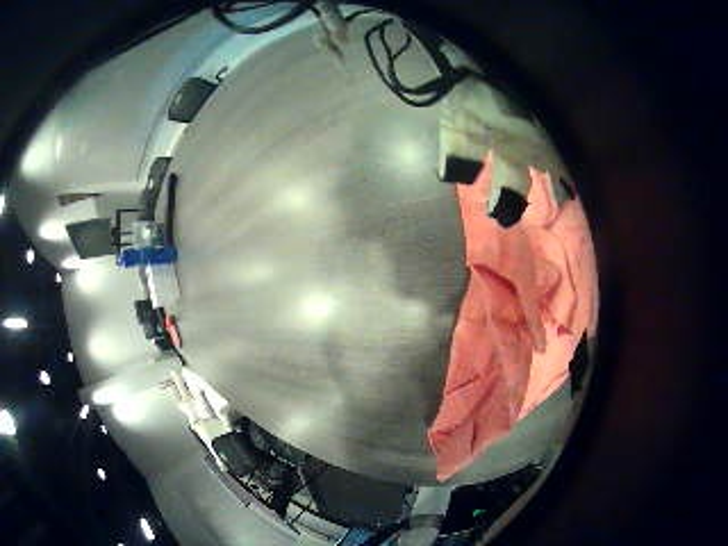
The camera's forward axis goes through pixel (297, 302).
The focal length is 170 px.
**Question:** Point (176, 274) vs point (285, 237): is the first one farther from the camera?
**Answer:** Yes.

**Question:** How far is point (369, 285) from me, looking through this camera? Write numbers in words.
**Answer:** Nineteen centimetres.

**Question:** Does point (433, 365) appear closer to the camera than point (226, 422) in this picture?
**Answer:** Yes.

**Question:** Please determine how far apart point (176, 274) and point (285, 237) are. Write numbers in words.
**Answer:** Sixty-two centimetres.

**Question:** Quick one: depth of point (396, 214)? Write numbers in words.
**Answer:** Fifteen centimetres.

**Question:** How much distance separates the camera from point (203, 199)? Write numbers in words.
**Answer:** Thirty-nine centimetres.

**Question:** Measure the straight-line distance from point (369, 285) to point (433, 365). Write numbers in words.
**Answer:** Twelve centimetres.

